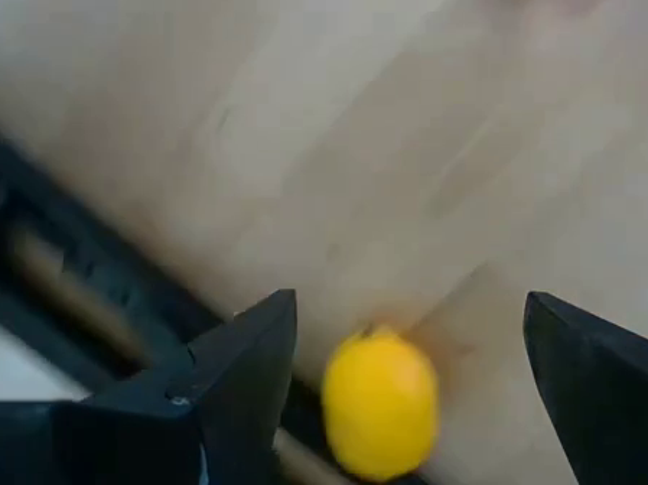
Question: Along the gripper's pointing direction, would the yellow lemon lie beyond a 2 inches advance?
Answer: Yes

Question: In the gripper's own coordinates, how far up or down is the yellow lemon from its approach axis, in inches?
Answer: 3.2 down

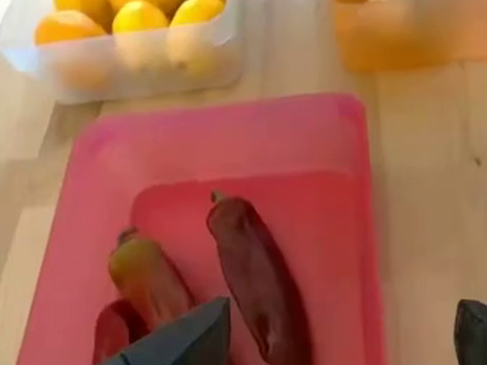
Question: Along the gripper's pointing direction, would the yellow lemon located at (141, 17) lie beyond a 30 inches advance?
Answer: No

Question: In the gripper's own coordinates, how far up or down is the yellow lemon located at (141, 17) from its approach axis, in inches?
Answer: 4.0 up

